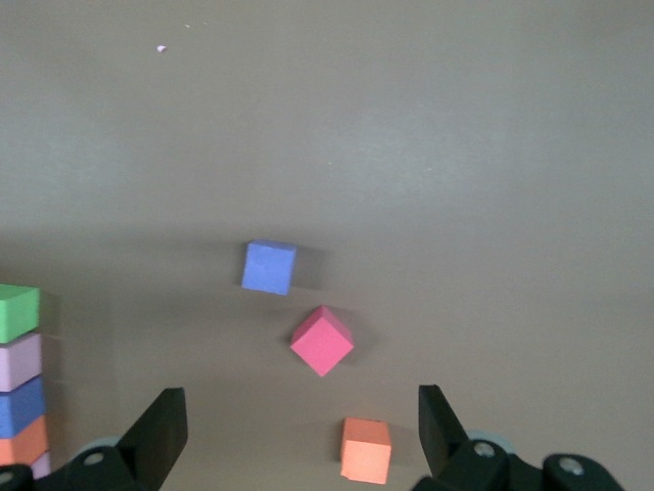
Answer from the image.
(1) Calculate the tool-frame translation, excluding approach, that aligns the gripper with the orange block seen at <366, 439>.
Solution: The gripper should go 6.5 centimeters right and 25.1 centimeters down.
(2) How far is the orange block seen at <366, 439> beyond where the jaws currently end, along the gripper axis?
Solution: About 35.7 centimeters, forward only.
